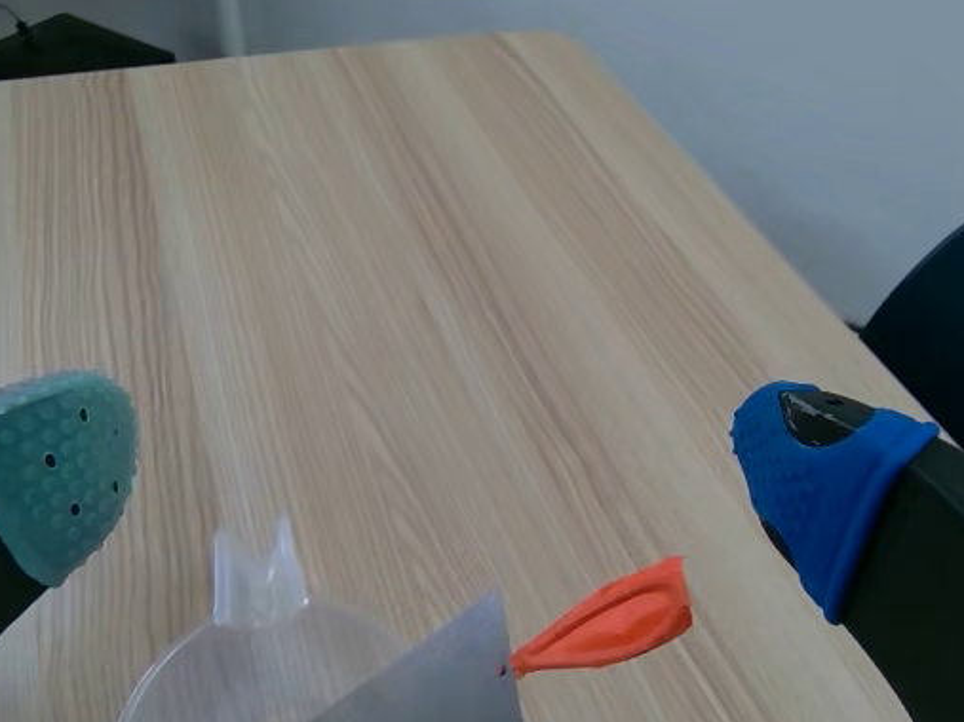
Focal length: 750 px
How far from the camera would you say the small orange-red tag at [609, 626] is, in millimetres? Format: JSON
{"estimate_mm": 175}

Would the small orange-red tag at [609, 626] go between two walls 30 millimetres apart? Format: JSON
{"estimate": true}

